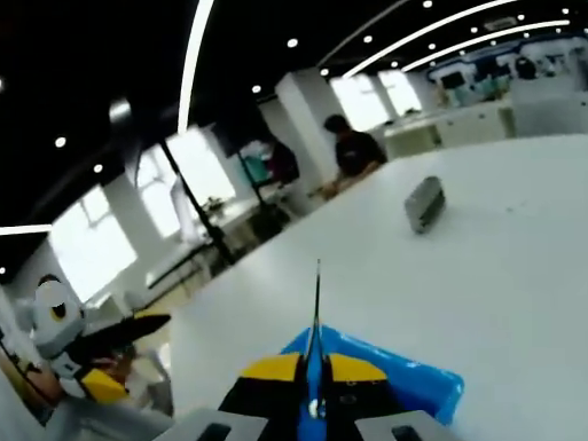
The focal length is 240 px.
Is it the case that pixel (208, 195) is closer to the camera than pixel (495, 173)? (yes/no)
No
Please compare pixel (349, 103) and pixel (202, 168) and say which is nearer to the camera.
Pixel (202, 168) is closer.
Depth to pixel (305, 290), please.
417mm, roughly.
